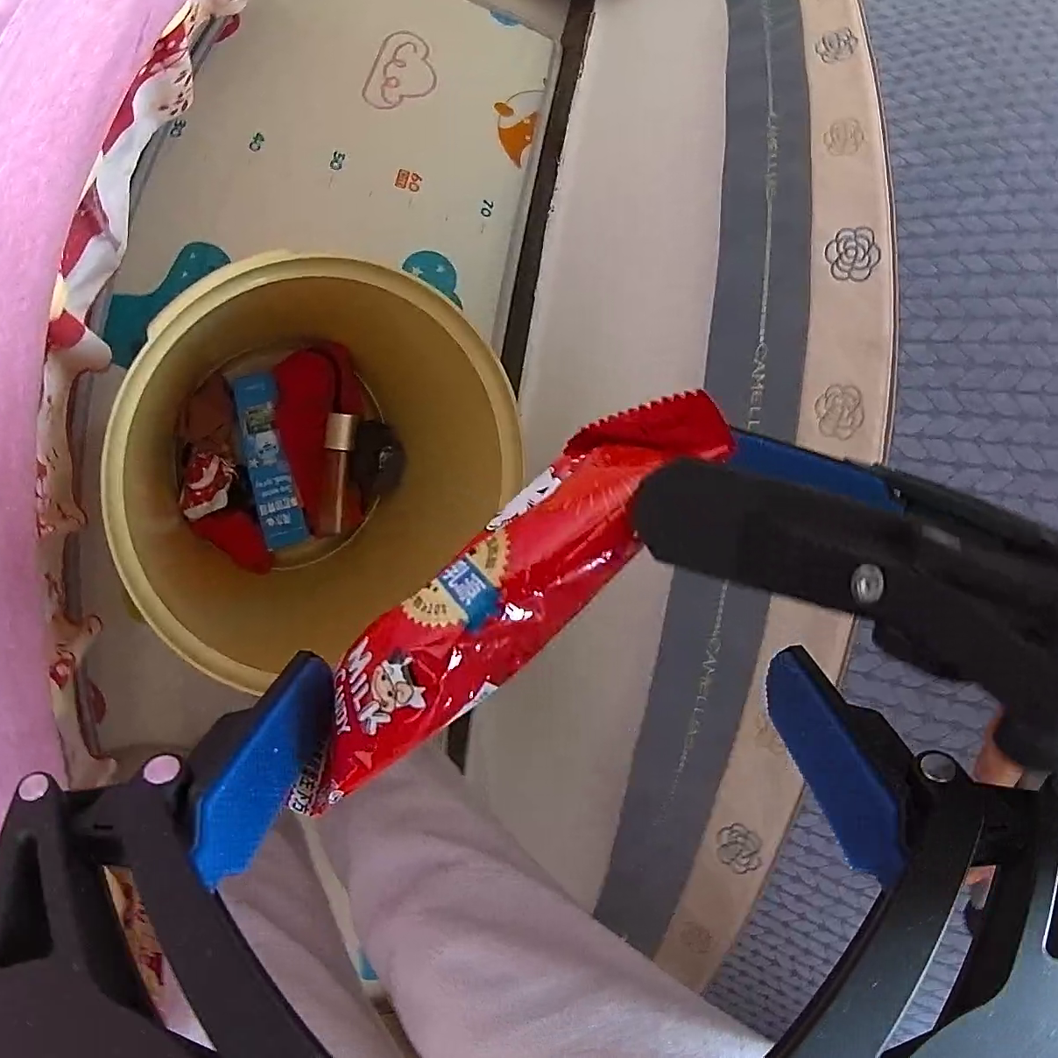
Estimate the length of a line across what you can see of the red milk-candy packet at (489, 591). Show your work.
Actual size ≈ 2.4 cm
Edge pixels: (457, 557), (541, 647)
Size in the image = √((541 - 457)² + (647 - 557)²) = 123 px
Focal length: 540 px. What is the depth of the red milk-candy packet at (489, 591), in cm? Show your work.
Distance = focal length × actual size / size in the image = 540 × 2.4 / 123 = 10.5 cm
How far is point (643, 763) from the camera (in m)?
0.369
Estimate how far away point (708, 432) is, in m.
0.105
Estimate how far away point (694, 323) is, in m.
0.422
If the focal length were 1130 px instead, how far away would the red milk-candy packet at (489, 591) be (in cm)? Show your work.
Distance = focal length × actual size / size in the image = 1130 × 2.4 / 123 = 22.0 cm
